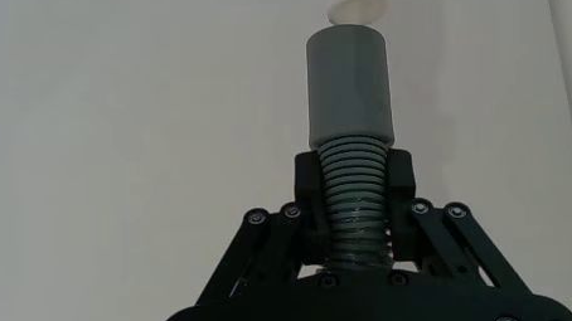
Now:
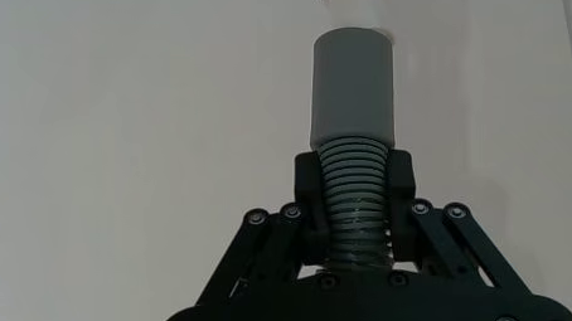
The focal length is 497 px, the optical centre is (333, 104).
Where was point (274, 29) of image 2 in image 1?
[253, 18]
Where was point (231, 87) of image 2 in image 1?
[208, 77]
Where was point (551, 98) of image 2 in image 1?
[538, 93]
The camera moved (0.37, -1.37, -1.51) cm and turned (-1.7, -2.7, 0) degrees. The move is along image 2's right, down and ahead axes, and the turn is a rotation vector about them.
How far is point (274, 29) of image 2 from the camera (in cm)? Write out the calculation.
In image 1: (253, 18)
Lens distortion: small
With the camera's turn undone = (253, 18) rotated by (1.7, 2.7, 0) degrees = (276, 3)
Shift in y = 3 - 29 = -26 px
Pixels from centre = 3 - 104 = -101 px
Depth = (focal length * move down - pixels from centre * move ahead) / shift = (497 * (-1.37) - (-101) * (-1.51)) / (-26) = (-680.89 - 152.51) / (-26) = -833.4 / (-26) = 32.1 cm
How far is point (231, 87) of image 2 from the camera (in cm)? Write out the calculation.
In image 1: (208, 77)
Lens distortion: small
With the camera's turn undone = (208, 77) rotated by (1.7, 2.7, 0) degrees = (232, 63)
Shift in y = 63 - 87 = -24 px
Pixels from centre = 63 - 104 = -41 px
Depth = (focal length * move down - pixels from centre * move ahead) / shift = (497 * (-1.37) - (-41) * (-1.51)) / (-24) = (-680.89 - 61.91) / (-24) = -742.8 / (-24) = 30.9 cm
